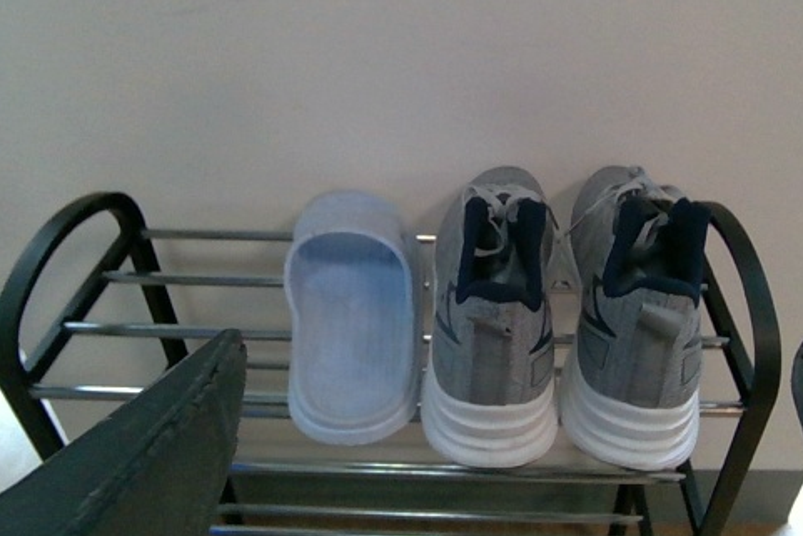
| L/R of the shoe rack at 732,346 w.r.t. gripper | right |
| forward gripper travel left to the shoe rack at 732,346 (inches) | 10.2 |
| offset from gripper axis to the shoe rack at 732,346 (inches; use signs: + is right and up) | [6.6, -9.1] |
